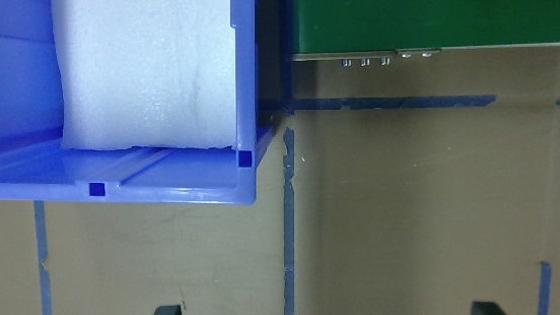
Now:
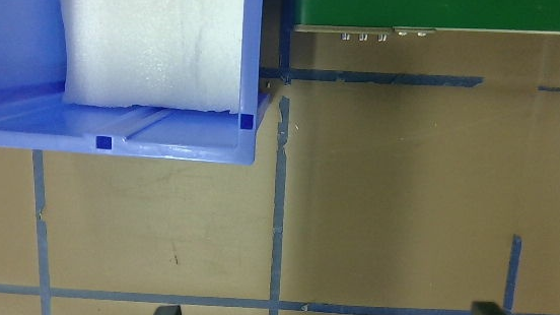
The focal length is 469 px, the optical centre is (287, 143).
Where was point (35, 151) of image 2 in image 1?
[32, 201]
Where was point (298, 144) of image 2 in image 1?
[306, 177]
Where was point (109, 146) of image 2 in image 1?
[102, 193]
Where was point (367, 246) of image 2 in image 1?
[386, 281]
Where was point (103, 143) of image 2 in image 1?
[97, 190]
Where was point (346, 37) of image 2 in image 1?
[347, 63]
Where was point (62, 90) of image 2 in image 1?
[60, 136]
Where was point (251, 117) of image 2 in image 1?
[249, 154]
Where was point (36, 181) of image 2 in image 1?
[38, 230]
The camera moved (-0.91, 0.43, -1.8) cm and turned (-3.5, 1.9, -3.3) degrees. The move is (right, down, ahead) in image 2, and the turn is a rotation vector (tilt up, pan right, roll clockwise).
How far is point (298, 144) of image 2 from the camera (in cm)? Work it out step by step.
Match in image 1: (306, 177)
Lens distortion: small
Corrected for the turn = (306, 177) rotated by (3.5, -1.9, 3.3) degrees = (289, 149)
Parallax in x = 289 - 298 = -9 px, too small to triangulate
Estimated depth ≈ 45.3 cm
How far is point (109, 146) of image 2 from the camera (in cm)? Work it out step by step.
Match in image 1: (102, 193)
Lens distortion: small
Corrected for the turn = (102, 193) rotated by (3.5, -1.9, 3.3) degrees = (83, 153)
Parallax in x = 83 - 109 = -26 px
Pixels from centre = 83 - 287 = -204 px
Depth = (focal length × move right - pixels from centre × move ahead) / parallax = (469 × (-0.91) - (-204) × (-1.8)) / (-26) = (-426.79 - 367.2) / (-26) = -793.99 / (-26) = 30.5 cm
